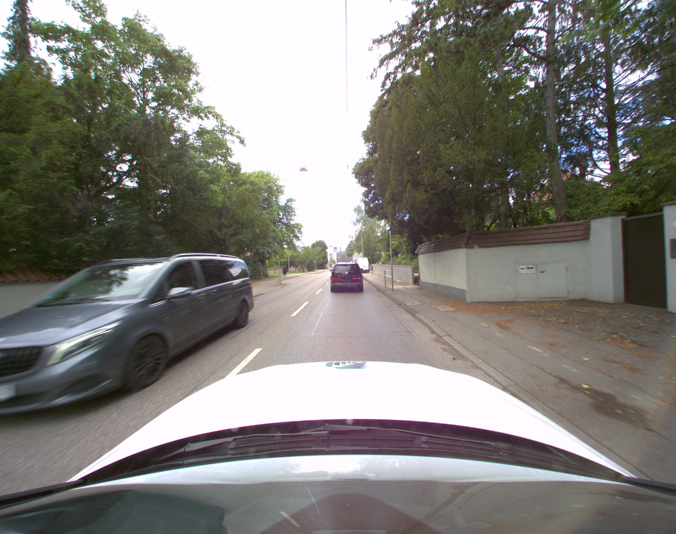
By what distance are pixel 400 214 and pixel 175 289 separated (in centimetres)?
701

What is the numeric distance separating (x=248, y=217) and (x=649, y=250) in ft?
74.6

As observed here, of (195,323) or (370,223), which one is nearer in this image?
(195,323)

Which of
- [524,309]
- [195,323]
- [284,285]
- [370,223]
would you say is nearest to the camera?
[195,323]

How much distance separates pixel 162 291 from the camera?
4223 millimetres

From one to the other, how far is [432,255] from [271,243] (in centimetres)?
2662

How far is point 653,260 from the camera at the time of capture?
5780 millimetres

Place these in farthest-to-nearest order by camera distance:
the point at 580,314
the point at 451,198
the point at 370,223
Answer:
the point at 370,223
the point at 451,198
the point at 580,314

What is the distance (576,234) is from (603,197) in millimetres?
3044

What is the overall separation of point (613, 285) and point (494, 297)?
2.66 m

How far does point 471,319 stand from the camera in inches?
230

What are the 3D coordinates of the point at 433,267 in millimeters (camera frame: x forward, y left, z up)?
(11303, -4035, -89)

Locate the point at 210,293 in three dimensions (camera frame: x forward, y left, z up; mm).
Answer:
(5052, 2640, -555)

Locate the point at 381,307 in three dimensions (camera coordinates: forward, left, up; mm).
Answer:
(8457, -1308, -1381)

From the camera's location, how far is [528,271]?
7.62 m

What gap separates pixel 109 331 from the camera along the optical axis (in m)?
3.63

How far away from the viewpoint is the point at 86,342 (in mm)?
3441

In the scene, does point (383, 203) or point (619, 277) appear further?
point (383, 203)

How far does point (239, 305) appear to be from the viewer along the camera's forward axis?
6.47 m

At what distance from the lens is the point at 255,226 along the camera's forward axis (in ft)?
72.9

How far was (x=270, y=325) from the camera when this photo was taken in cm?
628

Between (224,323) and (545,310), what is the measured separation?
7.62 m

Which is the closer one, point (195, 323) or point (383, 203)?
point (195, 323)
